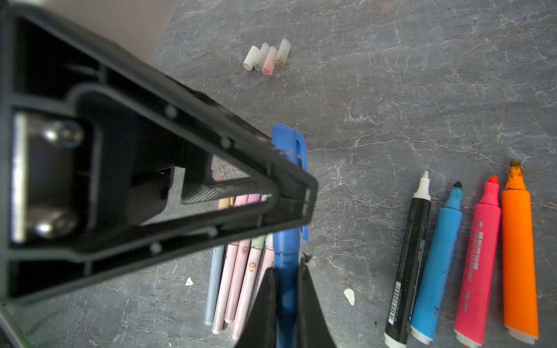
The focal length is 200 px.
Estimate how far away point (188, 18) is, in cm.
40.9
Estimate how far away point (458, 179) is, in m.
0.178
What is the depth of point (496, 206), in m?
0.152
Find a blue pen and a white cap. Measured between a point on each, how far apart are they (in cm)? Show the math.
Blue pen: at (438, 266), depth ≈ 15.3 cm
White cap: at (254, 51), depth ≈ 29.6 cm
Difference in the image plane ≈ 28.7 cm
Depth difference = 29.6 - 15.3 = 14.3 cm
Total distance = √(difference in the image plane² + depth difference²) = √(28.7² + 14.3²) = 32.1 cm
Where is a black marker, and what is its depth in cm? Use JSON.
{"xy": [405, 291], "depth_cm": 15.4}
